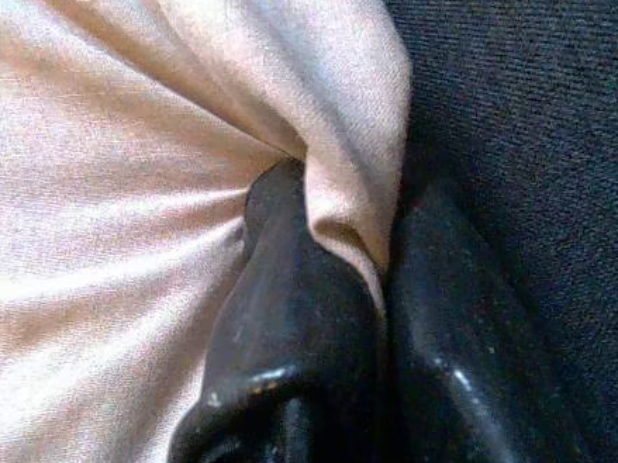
The camera is separated from the dark headboard located at (591, 104) by 7.5 cm.
Pixel (411, 258) lies at roughly 6.2 cm from the camera.
The distance between the lens and pixel (96, 118) is 9.0 cm.
Pixel (161, 224) appears at a camera distance of 9.2 cm.
The camera sees pixel (611, 90) at a depth of 7.3 cm.
In this image, the depth of pixel (311, 224) is roughly 6.2 cm.
The dark headboard located at (591, 104) and pixel (611, 90) sit about 0.3 cm from each other.
Pixel (397, 218) sits 6.9 cm from the camera.
